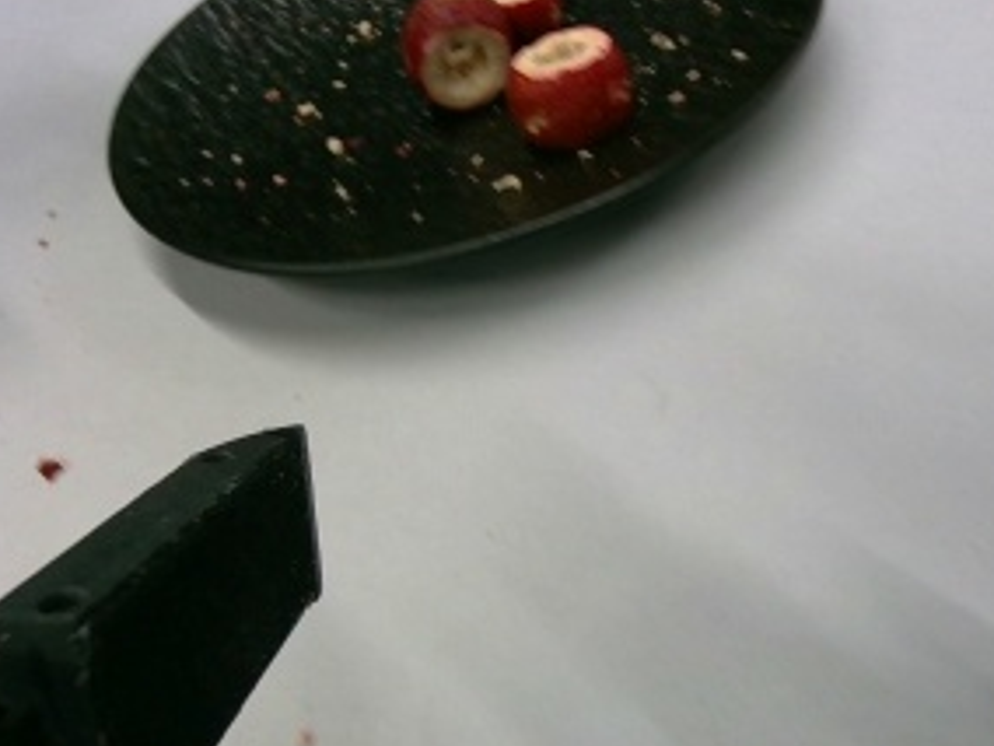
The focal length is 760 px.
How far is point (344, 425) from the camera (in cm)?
16.6
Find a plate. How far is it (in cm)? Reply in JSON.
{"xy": [288, 166], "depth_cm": 20.8}
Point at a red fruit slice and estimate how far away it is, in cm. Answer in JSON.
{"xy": [568, 92], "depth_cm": 17.6}
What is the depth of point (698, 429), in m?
0.150
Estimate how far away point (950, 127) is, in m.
0.190
